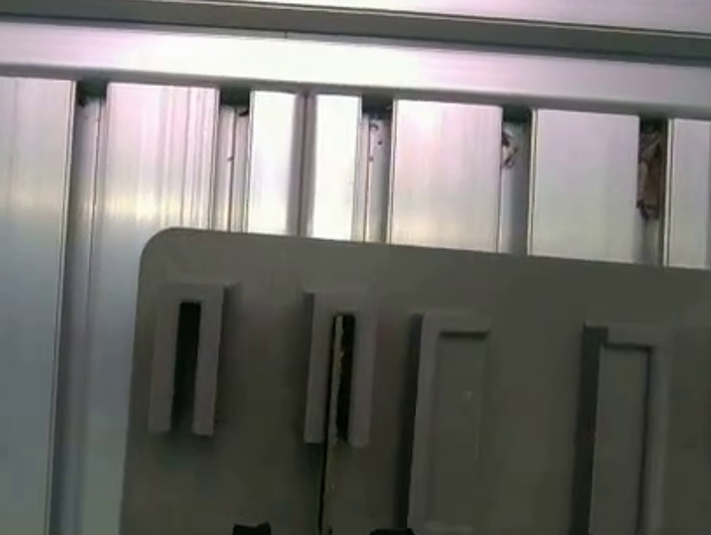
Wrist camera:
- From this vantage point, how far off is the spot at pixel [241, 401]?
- Close to 18 cm.
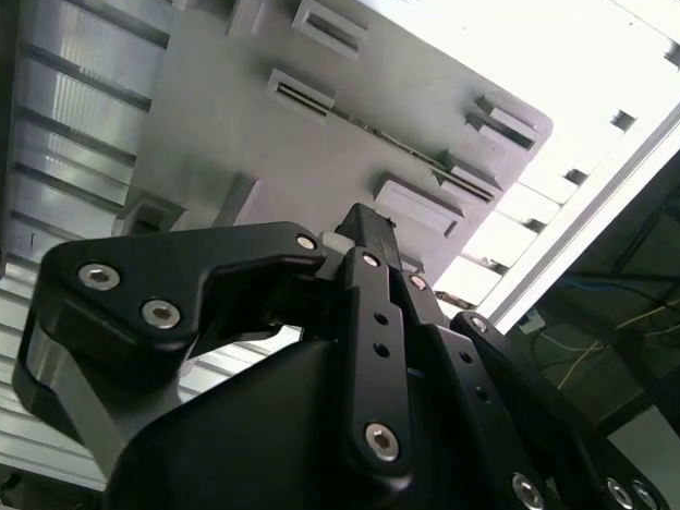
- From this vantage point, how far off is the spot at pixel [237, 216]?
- Close to 26 cm.
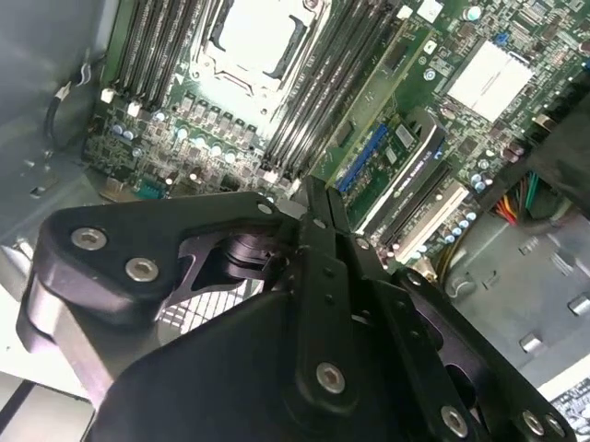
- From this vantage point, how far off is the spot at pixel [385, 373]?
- Close to 8 cm.
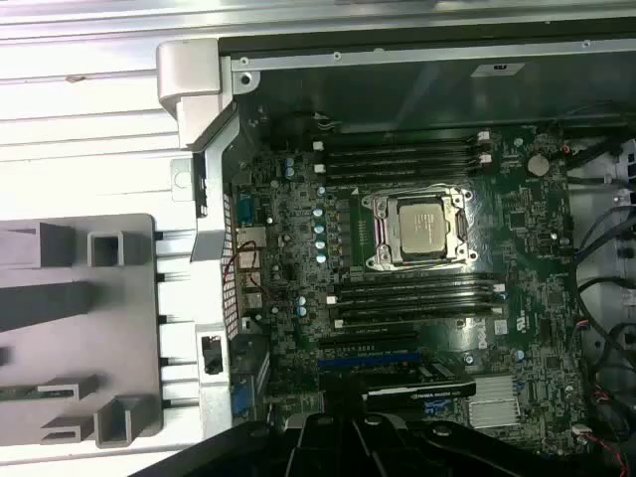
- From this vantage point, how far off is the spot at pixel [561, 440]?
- Close to 36 cm.
